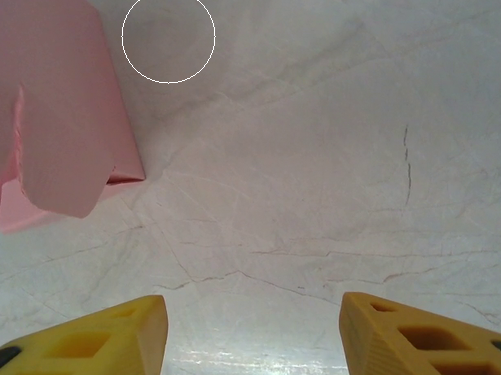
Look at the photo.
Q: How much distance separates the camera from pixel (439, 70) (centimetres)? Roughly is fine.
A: 18 cm
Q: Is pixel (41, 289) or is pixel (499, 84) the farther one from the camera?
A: pixel (41, 289)
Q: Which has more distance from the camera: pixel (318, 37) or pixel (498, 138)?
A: pixel (318, 37)
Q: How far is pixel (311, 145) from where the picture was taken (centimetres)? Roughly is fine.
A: 20 cm
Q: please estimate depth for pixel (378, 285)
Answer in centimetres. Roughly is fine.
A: 19 cm
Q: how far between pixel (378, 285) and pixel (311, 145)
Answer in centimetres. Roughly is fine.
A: 9 cm
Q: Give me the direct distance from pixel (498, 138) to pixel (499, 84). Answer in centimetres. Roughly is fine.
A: 3 cm
